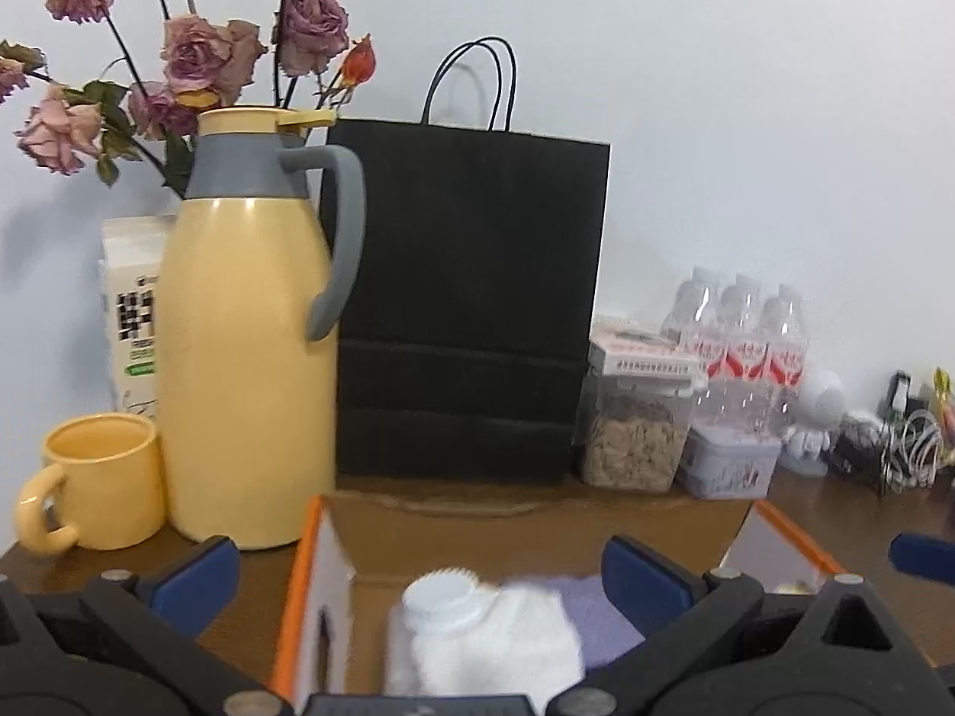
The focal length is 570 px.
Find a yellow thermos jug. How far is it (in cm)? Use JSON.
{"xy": [246, 379], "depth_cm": 36.6}
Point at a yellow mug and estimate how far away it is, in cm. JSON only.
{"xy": [101, 482], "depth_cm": 35.8}
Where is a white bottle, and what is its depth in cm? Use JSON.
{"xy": [440, 602], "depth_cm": 26.6}
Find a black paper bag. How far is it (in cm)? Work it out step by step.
Position in the image: (471, 303)
Edge pixels: (456, 479), (469, 129)
Span in the image = √((469 − 456)² + (479 − 129)²) = 350 px
Physical span ≈ 32.7 cm
Depth = focal length × physical span / span in the image = 570 × 32.7 / 350 = 53.3 cm
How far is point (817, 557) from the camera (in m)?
0.304
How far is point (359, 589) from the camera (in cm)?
37.0
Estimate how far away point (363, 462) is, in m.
0.545
